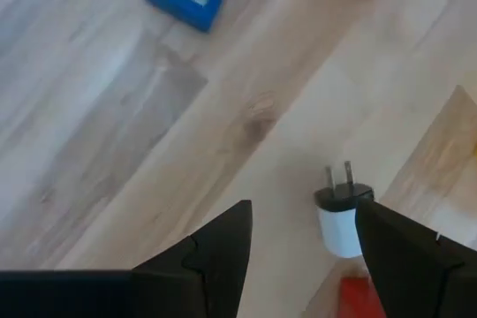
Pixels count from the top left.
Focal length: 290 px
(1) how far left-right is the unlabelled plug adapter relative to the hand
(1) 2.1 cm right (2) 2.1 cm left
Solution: 1
